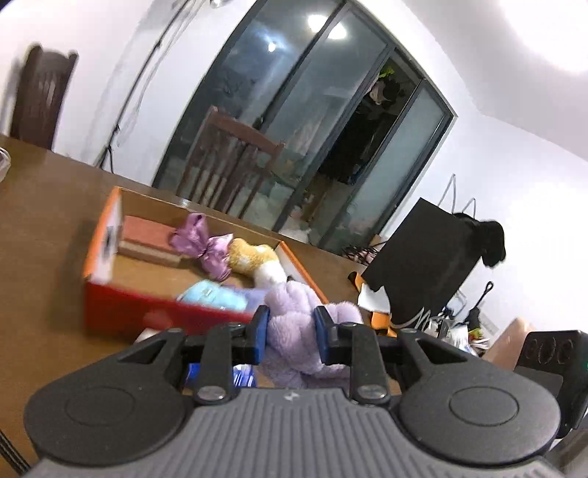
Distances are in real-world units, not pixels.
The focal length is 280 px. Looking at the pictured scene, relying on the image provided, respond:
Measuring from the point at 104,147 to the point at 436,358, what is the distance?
1874 mm

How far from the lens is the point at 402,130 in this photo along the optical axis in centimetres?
238.7

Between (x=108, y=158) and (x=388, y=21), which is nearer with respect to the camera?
(x=108, y=158)

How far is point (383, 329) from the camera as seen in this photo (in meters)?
0.566

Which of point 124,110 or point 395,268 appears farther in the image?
point 124,110

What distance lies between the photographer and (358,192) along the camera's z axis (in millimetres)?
2613

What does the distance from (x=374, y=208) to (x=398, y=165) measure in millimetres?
527

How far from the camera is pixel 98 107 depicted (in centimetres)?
127.9

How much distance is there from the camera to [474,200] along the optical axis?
2349 mm

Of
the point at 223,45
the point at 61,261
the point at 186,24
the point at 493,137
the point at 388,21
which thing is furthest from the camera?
the point at 493,137

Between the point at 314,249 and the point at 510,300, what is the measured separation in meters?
2.204

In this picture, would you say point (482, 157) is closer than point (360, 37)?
No

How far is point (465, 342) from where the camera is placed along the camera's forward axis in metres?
0.534

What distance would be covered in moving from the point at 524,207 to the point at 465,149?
3.336 feet

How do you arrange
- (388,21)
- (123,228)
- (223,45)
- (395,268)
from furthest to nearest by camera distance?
1. (388,21)
2. (223,45)
3. (395,268)
4. (123,228)

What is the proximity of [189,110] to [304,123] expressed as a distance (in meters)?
0.929

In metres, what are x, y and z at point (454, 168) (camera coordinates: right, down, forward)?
(1.852, -0.895, 2.682)

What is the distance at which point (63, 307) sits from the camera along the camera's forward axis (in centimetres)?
21.0

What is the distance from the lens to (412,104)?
2265 mm

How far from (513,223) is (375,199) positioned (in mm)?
1484

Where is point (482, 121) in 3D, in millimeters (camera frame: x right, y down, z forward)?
(2237, -1467, 2430)

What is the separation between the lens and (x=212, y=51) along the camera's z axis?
4.636ft

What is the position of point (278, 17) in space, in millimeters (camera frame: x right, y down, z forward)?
(-111, -1687, 1502)
